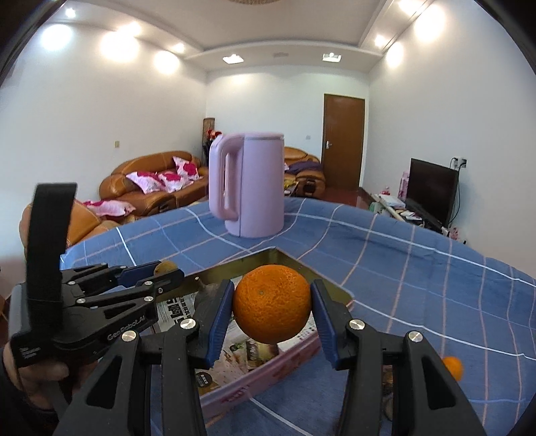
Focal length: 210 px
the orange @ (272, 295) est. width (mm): 42
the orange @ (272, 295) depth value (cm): 10.0
